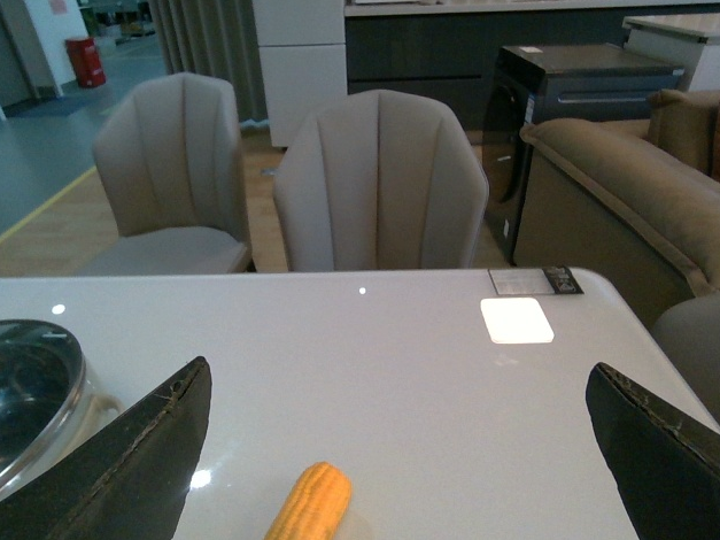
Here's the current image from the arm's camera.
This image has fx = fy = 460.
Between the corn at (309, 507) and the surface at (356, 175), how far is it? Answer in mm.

approximately 804 mm

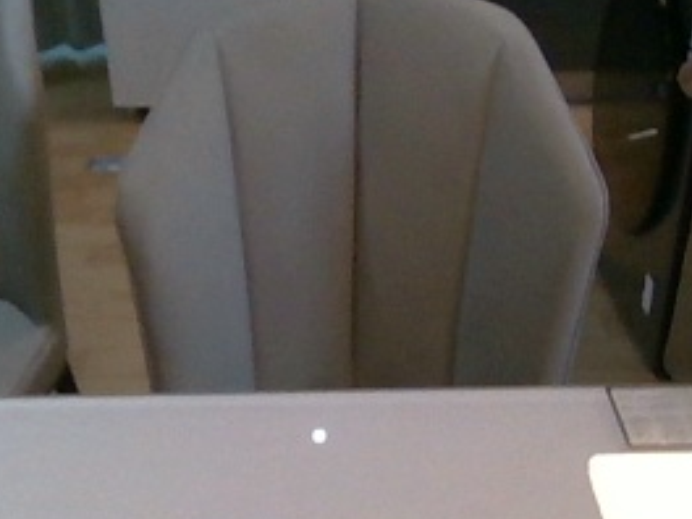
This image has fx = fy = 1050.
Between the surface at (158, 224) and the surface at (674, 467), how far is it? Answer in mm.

approximately 572 mm

